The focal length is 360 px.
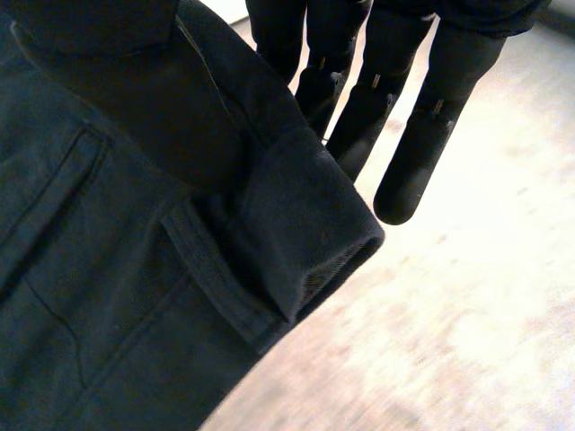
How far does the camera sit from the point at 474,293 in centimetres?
57.1

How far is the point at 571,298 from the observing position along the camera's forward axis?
0.56 m

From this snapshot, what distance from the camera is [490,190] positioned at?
2.184ft

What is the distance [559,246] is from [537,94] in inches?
14.34

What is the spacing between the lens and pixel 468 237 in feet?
2.03

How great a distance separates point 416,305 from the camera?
0.56 m

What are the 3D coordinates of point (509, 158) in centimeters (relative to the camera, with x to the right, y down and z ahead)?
(45.3, -10.9, 70.4)

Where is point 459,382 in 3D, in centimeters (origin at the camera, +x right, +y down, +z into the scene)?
(25.3, 24.5, 50.7)

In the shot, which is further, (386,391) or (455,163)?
(455,163)

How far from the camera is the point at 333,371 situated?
512 millimetres

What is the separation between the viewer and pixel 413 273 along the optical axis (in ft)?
1.93

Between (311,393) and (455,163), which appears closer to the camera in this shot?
(311,393)

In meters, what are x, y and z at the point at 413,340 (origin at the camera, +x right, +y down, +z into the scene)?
(0.197, 0.195, 0.536)

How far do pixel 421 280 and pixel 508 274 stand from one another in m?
0.15

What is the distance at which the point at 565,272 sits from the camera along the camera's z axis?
58.4 centimetres

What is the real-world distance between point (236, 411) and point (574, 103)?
89.4 centimetres

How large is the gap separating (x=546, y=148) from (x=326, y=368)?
61.9 centimetres

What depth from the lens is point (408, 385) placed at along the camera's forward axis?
1.656 feet

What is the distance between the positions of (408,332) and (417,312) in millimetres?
37

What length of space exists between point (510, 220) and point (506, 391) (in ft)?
0.94
